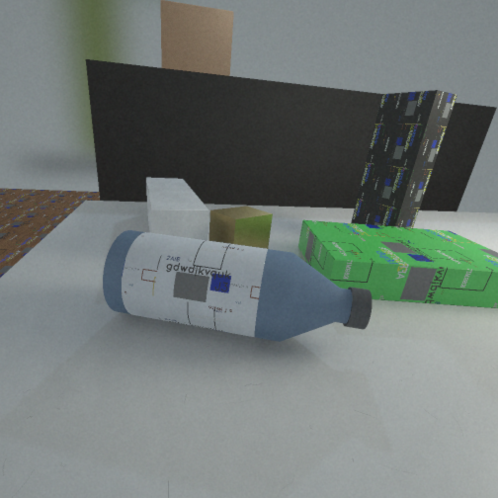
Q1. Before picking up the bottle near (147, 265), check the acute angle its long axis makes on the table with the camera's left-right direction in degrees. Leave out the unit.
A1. 8

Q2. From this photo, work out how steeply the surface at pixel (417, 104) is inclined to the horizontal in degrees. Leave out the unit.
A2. 90

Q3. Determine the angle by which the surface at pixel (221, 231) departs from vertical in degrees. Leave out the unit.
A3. 0

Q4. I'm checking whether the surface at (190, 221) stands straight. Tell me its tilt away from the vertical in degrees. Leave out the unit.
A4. 0

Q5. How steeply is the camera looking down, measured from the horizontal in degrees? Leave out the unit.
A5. 20

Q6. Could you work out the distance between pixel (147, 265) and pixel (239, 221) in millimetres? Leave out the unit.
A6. 161

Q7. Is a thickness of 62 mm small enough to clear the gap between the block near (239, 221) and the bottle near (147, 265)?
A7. yep

